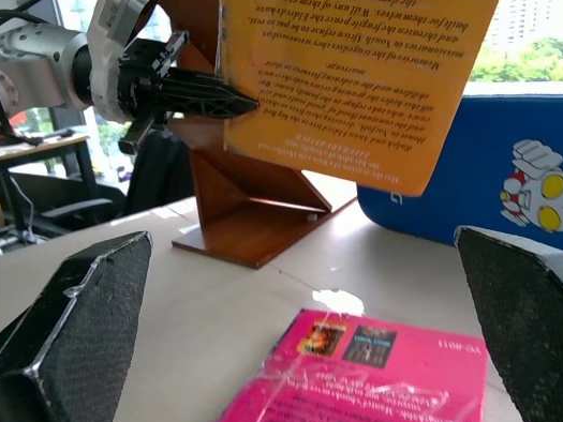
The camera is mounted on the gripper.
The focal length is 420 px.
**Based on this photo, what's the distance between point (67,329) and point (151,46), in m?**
0.290 m

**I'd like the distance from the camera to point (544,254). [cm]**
7.6 cm

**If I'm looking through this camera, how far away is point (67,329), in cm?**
6.0 cm

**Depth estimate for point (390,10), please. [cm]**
23.6 cm

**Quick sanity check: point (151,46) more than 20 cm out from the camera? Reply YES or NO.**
YES

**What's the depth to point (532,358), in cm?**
7.5 cm

